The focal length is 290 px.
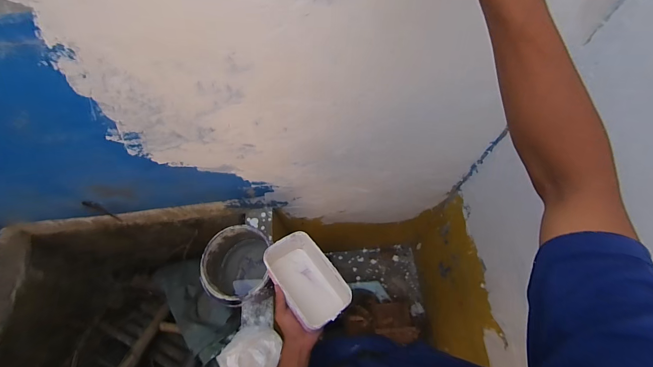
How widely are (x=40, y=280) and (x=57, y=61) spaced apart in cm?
103.1

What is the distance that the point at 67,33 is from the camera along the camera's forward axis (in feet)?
1.268

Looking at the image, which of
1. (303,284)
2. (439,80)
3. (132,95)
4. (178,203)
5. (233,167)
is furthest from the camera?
(178,203)

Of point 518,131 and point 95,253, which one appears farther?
point 95,253

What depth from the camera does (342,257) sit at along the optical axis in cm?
169.7

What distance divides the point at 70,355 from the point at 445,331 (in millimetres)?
1497

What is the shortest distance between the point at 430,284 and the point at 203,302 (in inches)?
40.39

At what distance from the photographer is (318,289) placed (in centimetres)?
63.6

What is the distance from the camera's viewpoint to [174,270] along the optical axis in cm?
121.4

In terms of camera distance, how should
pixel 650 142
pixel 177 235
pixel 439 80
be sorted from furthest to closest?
pixel 177 235, pixel 439 80, pixel 650 142

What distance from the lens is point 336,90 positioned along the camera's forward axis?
1.701 feet

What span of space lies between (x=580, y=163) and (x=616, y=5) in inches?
13.25

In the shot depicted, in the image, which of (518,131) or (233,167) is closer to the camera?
(518,131)

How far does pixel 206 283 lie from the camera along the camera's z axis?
0.728 m

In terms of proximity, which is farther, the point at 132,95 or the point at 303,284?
the point at 303,284

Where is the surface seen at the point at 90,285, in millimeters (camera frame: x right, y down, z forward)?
(-985, 425, 1207)

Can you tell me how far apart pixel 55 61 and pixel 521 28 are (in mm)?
595

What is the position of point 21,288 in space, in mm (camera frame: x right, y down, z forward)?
(-1031, 355, 974)

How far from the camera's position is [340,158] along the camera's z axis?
74.1cm

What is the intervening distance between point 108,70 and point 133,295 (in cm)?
143.3

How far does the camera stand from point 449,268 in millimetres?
1139

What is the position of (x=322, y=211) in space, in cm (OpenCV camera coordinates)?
(-1.5, 10.6, 108.1)

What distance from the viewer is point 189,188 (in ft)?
2.771
